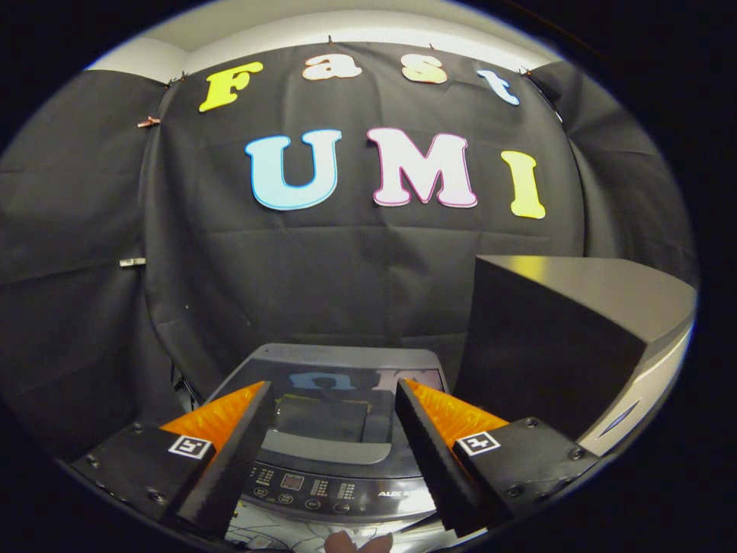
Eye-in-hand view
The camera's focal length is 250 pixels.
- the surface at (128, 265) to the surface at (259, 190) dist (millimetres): 581
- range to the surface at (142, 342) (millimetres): 625
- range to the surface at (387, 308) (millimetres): 787
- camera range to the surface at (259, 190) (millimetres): 698
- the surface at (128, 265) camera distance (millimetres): 587
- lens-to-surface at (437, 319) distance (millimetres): 799
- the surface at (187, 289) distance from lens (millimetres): 742
